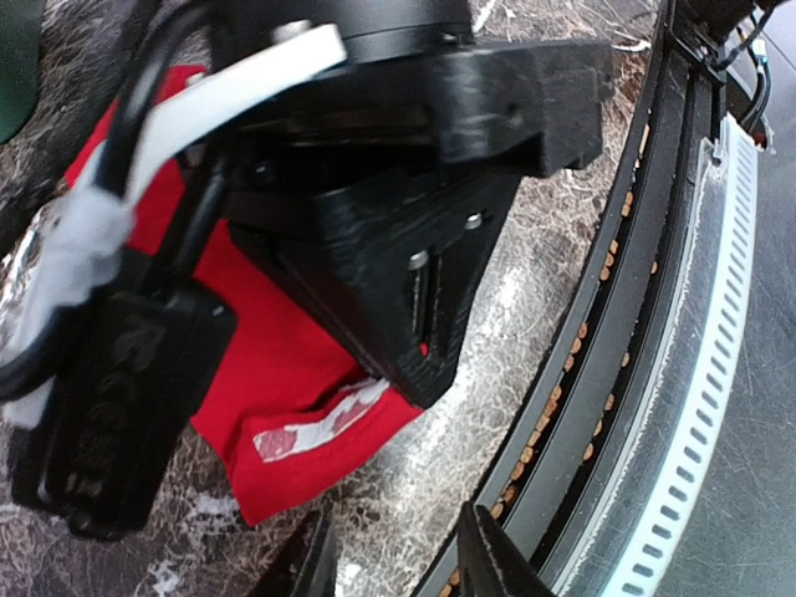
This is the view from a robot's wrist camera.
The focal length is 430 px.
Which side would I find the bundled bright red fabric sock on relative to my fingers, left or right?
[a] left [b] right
a

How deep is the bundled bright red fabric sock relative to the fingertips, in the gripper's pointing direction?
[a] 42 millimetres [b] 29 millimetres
a

